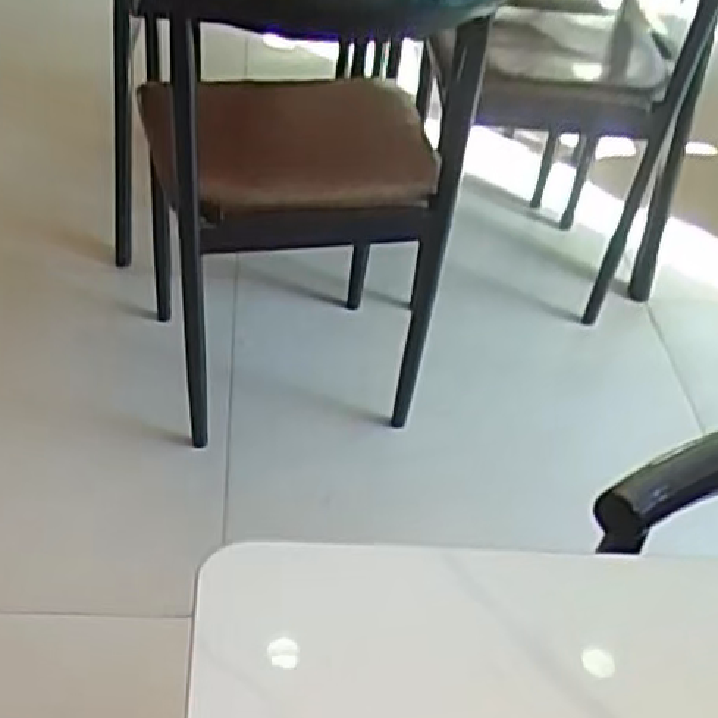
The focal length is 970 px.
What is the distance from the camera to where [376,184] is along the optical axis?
1243 millimetres

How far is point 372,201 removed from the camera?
1241 mm

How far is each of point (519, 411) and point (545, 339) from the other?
0.509ft

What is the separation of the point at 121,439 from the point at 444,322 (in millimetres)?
550

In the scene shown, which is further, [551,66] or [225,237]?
[551,66]

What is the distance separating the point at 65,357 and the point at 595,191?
118.5cm

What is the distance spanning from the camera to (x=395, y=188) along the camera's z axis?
1250 mm

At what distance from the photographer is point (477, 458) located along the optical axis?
1.532 metres

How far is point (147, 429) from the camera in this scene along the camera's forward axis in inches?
58.00

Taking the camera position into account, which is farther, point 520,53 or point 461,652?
point 520,53

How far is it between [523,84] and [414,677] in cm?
140.9

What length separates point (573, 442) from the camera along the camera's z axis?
5.293ft

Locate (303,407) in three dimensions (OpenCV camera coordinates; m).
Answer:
(-0.090, 0.079, 1.554)

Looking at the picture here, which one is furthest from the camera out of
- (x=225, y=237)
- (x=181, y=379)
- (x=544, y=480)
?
(x=544, y=480)

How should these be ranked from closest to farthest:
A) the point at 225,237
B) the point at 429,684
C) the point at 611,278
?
1. the point at 429,684
2. the point at 225,237
3. the point at 611,278

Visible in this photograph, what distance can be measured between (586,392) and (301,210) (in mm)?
661

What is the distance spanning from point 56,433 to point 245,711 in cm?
125.9

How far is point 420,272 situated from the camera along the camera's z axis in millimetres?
1454

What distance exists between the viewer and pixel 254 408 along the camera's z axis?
1564 millimetres

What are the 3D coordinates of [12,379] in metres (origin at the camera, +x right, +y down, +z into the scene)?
(-0.569, 0.033, 1.565)

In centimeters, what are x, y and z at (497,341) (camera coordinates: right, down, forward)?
(22.7, -2.6, 164.9)

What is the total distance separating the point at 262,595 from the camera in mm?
407

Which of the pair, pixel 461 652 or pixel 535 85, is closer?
pixel 461 652
